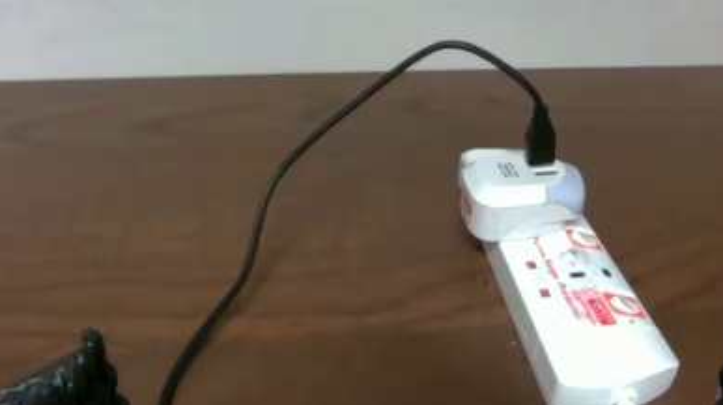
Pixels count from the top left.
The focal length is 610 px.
Along the camera's viewing axis, pixel [152, 232] is 392 mm out.
The distance between the lens and the narrow plastic socket strip at pixel [585, 318] is 280 mm.
Depth-wise, of pixel [695, 146] and pixel [361, 280], the nearer is pixel [361, 280].
The Euclidean distance from pixel [152, 232] to the narrow plastic socket strip at pixel [585, 318] measures 264 mm.
Between pixel [96, 193] and pixel [243, 374], the lens is nearest to pixel [243, 374].
The vector from pixel [361, 280] to pixel [695, 146] has a length of 312 mm.
